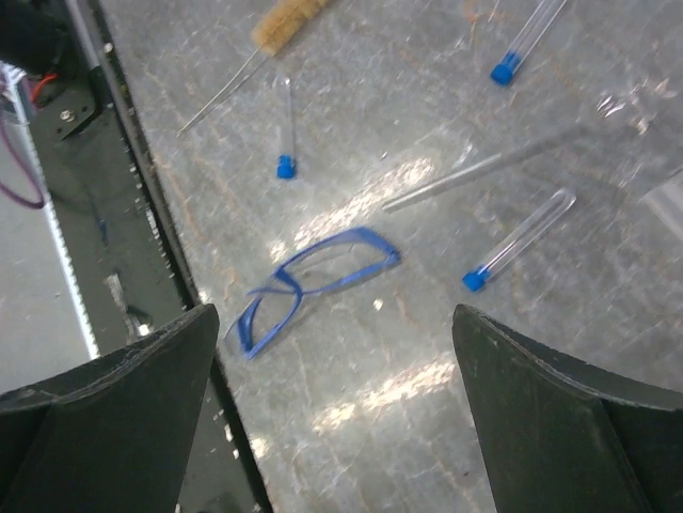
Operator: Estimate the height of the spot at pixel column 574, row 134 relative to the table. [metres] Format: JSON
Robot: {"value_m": 0.000}
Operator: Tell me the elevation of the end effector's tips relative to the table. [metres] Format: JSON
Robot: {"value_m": 0.163}
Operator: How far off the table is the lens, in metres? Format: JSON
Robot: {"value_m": 0.302}
